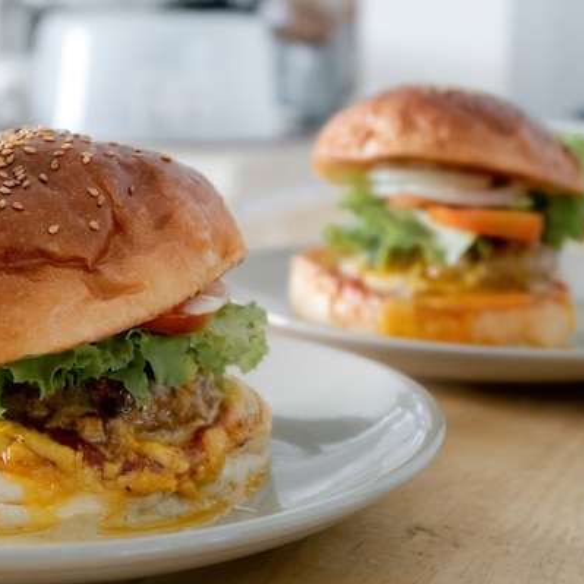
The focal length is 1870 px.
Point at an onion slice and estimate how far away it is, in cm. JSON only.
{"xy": [444, 185], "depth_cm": 69.3}
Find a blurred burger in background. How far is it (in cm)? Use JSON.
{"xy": [445, 223], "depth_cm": 68.1}
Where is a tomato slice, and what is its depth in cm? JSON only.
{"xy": [489, 221], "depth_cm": 67.8}
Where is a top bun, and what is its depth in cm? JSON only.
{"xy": [24, 253], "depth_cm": 48.5}
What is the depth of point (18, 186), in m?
0.497
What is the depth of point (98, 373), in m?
0.497
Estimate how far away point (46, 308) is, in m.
0.482
